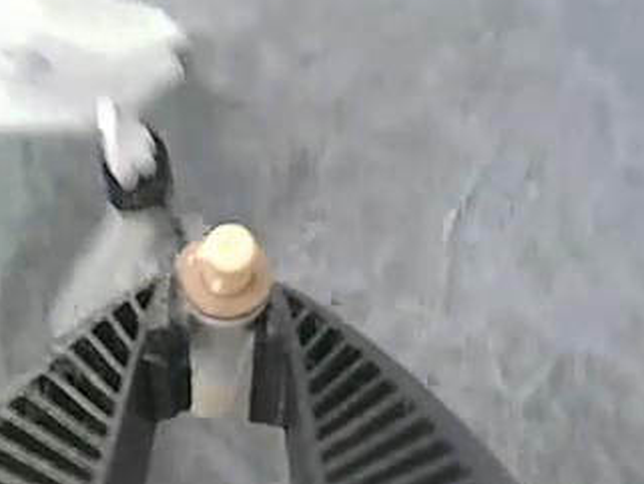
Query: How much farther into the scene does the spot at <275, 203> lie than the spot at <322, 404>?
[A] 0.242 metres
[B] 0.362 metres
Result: [A]
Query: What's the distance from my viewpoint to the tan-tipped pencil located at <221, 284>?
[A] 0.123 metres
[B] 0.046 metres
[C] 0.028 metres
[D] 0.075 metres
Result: [A]
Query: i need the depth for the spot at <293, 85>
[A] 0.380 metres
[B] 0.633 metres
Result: [A]
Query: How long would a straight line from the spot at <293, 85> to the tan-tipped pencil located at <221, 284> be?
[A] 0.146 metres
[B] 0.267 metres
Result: [B]
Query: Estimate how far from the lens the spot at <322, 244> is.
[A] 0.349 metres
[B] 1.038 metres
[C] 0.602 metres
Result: [A]
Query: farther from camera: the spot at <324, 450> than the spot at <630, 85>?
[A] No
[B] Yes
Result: [A]
